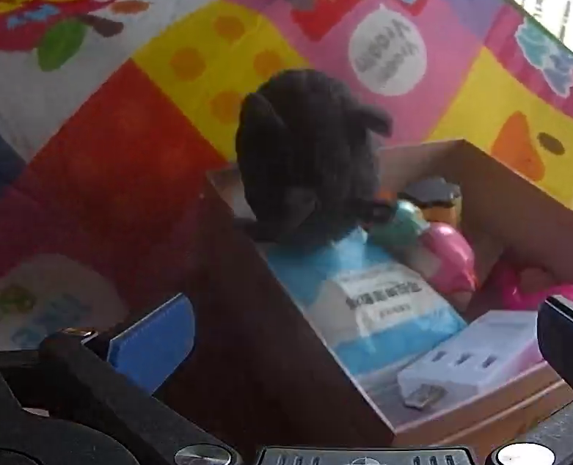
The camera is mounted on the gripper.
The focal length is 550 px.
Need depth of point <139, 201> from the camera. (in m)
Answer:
It's roughly 0.351 m from the lens.
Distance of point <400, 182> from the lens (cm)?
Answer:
I'd estimate 37.2 cm.
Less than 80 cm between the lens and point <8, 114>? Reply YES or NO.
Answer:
YES
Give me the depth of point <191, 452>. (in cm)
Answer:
Close to 6.9 cm.
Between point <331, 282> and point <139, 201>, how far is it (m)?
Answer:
My estimate is 0.151 m.
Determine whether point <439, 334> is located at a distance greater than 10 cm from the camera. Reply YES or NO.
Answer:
YES
